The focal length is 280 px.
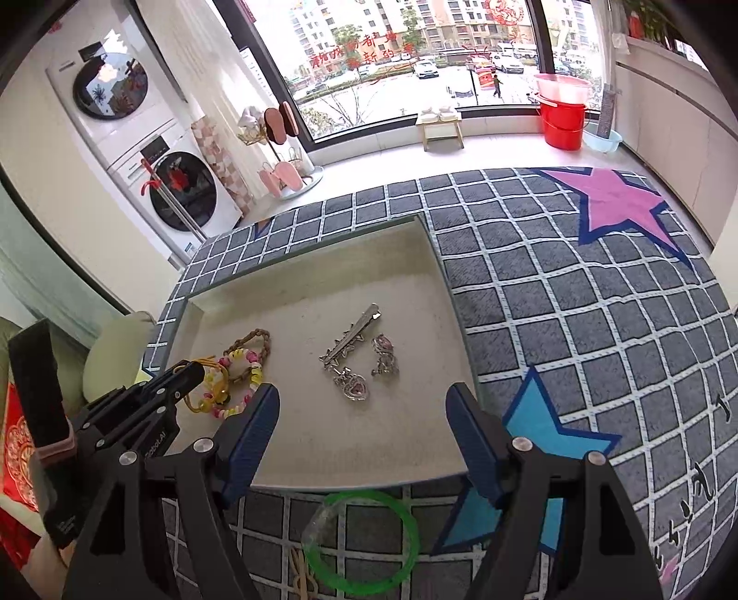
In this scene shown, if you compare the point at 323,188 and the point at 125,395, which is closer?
the point at 125,395

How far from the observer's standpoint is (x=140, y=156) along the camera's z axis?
938 mm

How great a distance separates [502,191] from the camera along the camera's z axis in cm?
27.5

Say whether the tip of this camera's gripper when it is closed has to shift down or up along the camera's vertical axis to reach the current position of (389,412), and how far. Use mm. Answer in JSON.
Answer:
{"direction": "down", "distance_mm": 30}

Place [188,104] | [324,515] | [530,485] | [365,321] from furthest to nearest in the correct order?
[188,104] > [365,321] > [324,515] > [530,485]

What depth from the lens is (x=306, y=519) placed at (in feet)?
0.514

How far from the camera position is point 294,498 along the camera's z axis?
16.8 cm

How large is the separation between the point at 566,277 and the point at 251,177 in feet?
6.409

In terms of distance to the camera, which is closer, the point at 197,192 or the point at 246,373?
the point at 246,373

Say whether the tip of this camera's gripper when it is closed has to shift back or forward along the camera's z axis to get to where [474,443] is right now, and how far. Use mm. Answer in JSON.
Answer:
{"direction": "back", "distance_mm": 49}

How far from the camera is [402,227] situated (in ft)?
0.815

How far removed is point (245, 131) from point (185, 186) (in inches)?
19.46

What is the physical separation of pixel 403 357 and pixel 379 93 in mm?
1910

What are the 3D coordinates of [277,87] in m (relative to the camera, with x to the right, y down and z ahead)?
(-0.546, -1.493, 1.356)

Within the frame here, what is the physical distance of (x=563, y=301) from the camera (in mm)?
183

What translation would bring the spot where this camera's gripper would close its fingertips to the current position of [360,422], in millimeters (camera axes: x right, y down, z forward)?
(-1, 37, 57)

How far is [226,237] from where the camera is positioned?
1.398 ft

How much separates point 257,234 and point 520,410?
0.394 metres

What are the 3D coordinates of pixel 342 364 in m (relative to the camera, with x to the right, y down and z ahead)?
(-0.014, 0.038, 0.216)

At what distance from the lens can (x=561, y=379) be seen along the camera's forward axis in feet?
0.507

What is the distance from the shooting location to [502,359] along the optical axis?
180 mm

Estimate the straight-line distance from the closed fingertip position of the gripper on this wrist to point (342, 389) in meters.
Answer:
0.079

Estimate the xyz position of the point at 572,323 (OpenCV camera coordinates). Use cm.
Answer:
(16.0, 0.6, 17.2)

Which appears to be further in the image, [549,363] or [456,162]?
[456,162]

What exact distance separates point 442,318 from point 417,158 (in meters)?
1.598

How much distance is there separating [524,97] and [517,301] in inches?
77.19

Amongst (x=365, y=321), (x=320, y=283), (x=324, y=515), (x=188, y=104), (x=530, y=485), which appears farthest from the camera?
(x=188, y=104)
